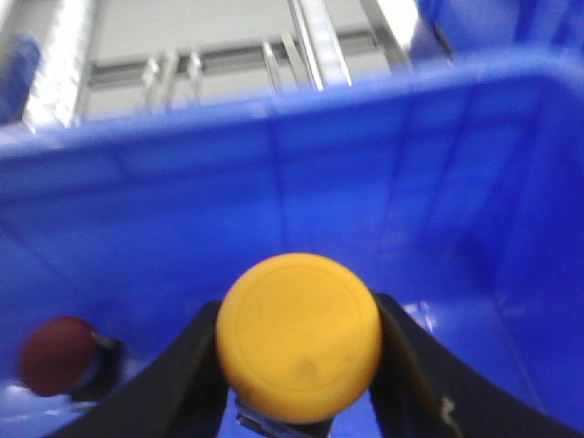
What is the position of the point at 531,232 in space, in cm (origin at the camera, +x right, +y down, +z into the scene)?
(13.2, 1.3, 24.7)

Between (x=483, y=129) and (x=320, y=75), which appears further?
(x=320, y=75)

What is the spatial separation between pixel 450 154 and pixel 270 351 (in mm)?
182

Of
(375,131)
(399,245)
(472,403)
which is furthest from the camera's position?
(399,245)

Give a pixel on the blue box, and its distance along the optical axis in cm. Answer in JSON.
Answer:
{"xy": [275, 174], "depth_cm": 23.2}

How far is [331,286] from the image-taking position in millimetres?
108

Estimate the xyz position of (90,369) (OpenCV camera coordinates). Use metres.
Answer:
(-0.099, 0.080, 0.225)

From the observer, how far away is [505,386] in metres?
0.273

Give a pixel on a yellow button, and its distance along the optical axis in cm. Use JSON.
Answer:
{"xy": [300, 319], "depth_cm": 10.4}

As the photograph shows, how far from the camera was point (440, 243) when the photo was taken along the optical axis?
12.76 inches

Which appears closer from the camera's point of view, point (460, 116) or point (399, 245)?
point (460, 116)

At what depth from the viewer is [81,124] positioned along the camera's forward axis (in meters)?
0.201

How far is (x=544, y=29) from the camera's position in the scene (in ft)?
0.971

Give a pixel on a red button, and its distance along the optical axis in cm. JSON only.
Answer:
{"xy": [55, 357], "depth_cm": 22.6}

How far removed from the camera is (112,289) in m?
0.301

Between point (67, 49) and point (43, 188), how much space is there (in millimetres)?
390

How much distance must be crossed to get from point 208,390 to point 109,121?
0.149 m

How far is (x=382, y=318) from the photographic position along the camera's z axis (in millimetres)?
100

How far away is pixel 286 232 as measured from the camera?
0.909 feet
